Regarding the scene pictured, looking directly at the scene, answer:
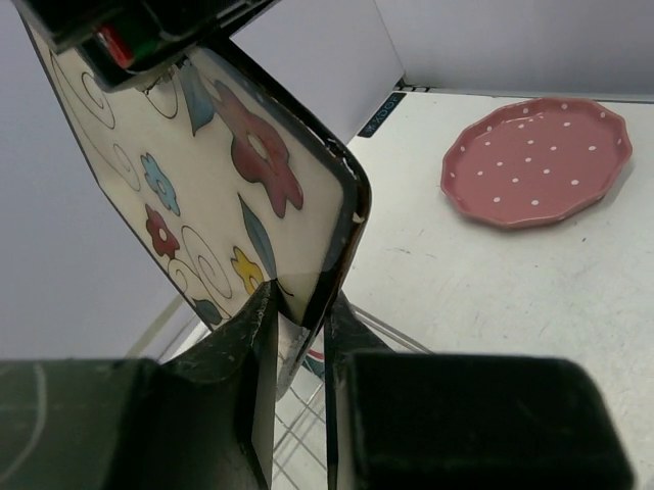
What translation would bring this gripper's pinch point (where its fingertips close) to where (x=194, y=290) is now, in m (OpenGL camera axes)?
(-0.071, -0.009, -0.096)

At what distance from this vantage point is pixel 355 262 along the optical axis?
0.530m

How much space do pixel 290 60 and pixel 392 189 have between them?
0.239m

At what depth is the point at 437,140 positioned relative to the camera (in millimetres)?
583

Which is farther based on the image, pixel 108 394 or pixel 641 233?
pixel 641 233

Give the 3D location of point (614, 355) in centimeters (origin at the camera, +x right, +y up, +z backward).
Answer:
(24.6, -8.9, -33.0)

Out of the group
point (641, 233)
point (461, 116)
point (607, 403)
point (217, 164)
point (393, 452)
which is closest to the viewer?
point (393, 452)

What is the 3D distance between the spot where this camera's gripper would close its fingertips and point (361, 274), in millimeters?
371

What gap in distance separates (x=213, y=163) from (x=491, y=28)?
22.24 inches

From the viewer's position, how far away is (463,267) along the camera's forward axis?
17.59 inches

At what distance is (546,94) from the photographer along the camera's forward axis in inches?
21.79

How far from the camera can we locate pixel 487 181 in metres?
0.484

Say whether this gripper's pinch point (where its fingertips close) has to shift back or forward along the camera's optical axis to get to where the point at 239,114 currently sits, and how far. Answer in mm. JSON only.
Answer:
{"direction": "back", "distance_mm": 41}

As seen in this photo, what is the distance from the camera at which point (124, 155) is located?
0.205m

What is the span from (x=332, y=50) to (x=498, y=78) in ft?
0.840

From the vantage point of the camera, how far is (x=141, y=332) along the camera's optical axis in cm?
57.2

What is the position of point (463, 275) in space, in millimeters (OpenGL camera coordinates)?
(159, -29, -442)

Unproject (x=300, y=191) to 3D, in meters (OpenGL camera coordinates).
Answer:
(-0.005, 0.015, -0.104)

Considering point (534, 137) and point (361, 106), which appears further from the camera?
point (361, 106)

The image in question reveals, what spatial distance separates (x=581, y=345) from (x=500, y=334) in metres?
0.067

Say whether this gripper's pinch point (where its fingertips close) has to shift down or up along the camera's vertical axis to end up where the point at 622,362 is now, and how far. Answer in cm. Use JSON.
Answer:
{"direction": "down", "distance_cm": 7.7}

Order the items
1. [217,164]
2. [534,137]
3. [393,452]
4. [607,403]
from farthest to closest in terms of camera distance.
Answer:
[534,137] → [607,403] → [217,164] → [393,452]

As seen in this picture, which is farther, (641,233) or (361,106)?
(361,106)

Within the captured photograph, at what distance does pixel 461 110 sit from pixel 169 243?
1.669ft

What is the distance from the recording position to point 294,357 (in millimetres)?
147

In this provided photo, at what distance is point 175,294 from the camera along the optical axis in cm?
58.6

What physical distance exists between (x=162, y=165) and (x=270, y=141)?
0.090 metres
